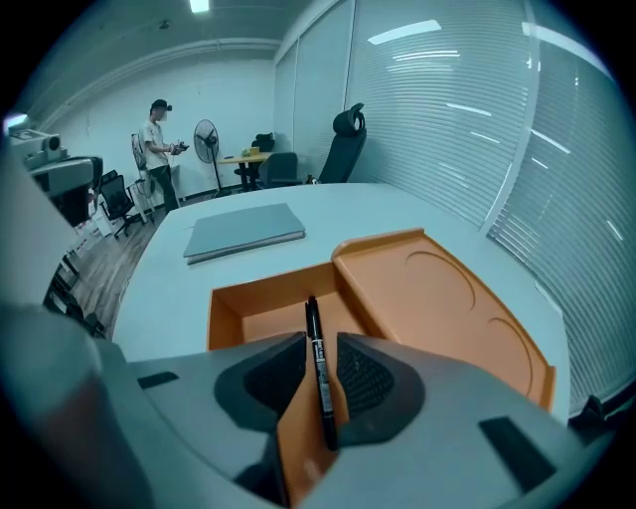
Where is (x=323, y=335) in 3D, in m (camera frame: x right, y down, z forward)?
(0.003, 0.082, 0.150)

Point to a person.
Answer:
(158, 139)

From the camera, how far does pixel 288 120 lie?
1.667 metres

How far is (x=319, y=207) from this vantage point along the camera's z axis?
1.312ft

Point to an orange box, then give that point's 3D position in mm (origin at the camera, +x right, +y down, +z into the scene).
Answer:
[437, 298], at (106, 36, 113)

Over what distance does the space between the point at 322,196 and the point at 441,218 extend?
45.6 centimetres

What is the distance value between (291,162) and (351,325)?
1771 millimetres

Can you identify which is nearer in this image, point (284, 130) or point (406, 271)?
point (406, 271)

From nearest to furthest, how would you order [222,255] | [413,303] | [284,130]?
[413,303], [222,255], [284,130]

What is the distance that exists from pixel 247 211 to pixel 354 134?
0.700 metres

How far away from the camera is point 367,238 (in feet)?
0.479

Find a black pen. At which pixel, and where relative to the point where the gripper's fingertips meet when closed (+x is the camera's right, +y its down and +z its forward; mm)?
[317,358], offset (4, 44, 24)

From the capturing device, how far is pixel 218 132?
1.977 meters

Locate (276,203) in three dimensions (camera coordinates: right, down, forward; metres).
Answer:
(-0.124, -0.157, 0.405)

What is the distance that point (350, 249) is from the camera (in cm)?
14.1

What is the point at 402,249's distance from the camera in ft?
0.518

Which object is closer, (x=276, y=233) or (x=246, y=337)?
(x=246, y=337)

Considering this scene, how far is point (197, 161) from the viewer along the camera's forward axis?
2110 millimetres

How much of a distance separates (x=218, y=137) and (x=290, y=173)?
209.0 cm

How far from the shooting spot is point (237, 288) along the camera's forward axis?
123 millimetres

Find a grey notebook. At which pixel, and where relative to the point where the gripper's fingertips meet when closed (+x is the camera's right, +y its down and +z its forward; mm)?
(242, 231), offset (-139, -104, 156)
